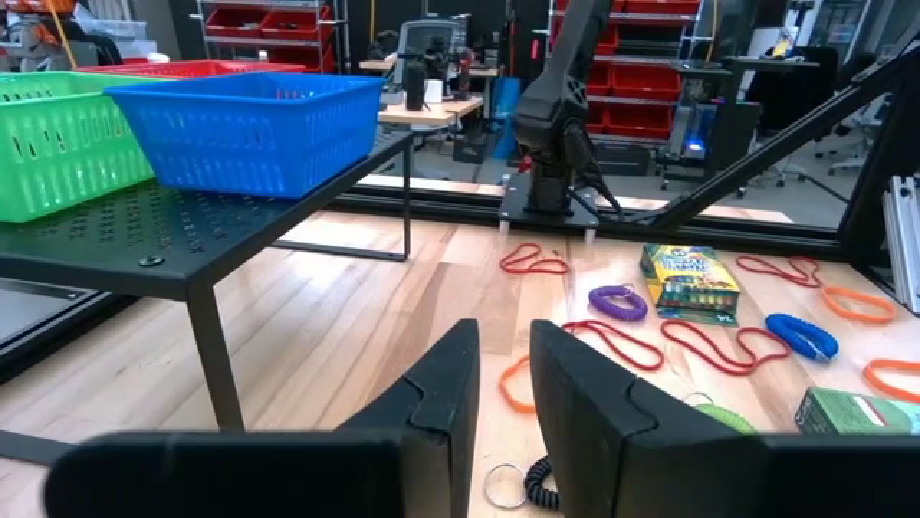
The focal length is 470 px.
Which of the green basket @ x=72, y=156 and the blue basket @ x=247, y=134 sits nearer to my fingertips? Format: JSON Answer: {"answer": "blue basket"}
State whether the box @ x=695, y=289 appears left or right of the gripper. Format: JSON Answer: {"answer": "right"}
distance camera the box @ x=695, y=289
Measure in centimeters. Format: JSON Answer: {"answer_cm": 43.0}
